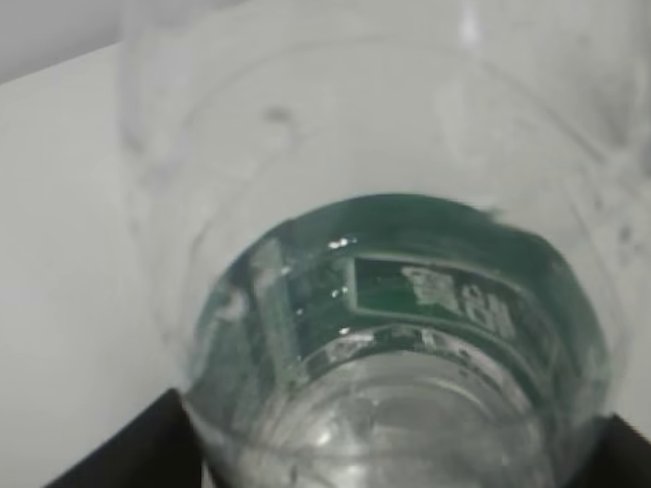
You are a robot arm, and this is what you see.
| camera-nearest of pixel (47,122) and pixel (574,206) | Pixel (574,206) |
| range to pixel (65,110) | 32.0 cm |
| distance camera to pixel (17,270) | 23.9 cm |
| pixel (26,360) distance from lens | 20.8 cm |
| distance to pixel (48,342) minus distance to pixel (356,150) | -6.9 cm |
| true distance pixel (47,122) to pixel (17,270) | 10.0 cm |
